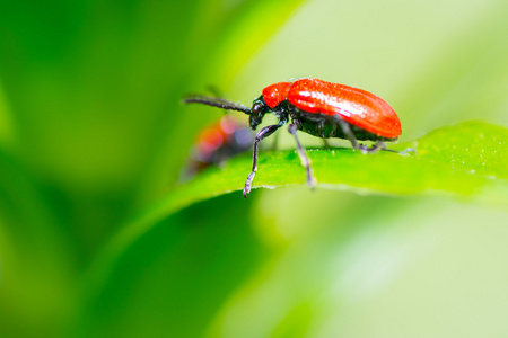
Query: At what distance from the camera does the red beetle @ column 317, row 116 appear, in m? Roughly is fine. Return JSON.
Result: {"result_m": 0.04}
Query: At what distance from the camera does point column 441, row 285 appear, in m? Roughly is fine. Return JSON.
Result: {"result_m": 0.04}
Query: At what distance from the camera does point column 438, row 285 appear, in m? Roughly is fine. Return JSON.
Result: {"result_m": 0.04}
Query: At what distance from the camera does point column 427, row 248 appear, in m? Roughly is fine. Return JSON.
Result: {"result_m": 0.04}
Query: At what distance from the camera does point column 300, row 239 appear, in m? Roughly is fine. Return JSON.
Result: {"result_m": 0.04}
